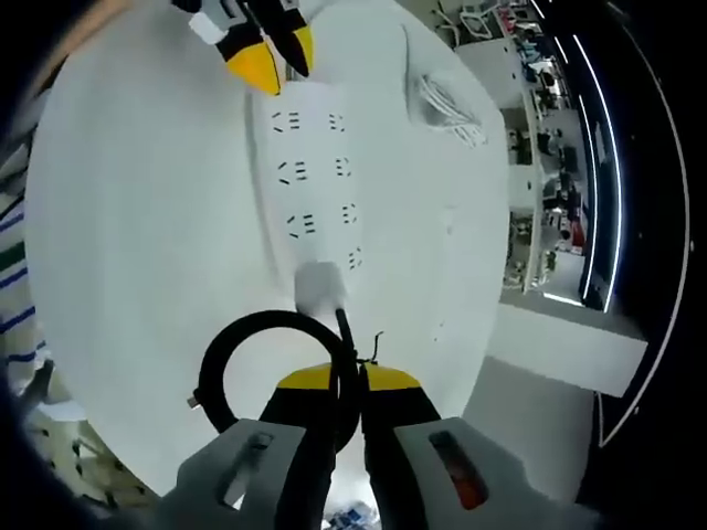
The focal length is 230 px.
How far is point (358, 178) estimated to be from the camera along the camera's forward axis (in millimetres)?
255

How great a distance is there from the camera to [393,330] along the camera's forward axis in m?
0.356

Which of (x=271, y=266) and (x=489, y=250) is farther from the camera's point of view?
(x=489, y=250)

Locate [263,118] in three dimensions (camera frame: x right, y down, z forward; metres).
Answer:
(-0.079, -0.132, 0.170)

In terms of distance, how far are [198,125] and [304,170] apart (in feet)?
0.366

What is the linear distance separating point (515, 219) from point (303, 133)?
3317 millimetres

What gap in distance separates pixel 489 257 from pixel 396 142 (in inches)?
22.44

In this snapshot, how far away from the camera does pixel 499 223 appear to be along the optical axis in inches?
27.84

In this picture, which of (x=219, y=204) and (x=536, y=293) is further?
(x=536, y=293)

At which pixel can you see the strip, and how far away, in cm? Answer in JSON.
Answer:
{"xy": [315, 177], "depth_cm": 21.9}

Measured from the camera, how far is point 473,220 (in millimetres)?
514

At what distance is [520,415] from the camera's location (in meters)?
1.722

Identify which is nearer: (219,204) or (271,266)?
(219,204)

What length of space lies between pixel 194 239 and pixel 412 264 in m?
0.299

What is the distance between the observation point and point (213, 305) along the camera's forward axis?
0.575ft

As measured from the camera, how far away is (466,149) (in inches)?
17.16

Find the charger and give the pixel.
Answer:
(320, 287)

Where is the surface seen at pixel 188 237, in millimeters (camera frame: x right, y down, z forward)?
(-129, -22, 153)

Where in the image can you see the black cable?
(239, 371)

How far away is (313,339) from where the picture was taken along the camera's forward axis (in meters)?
0.254
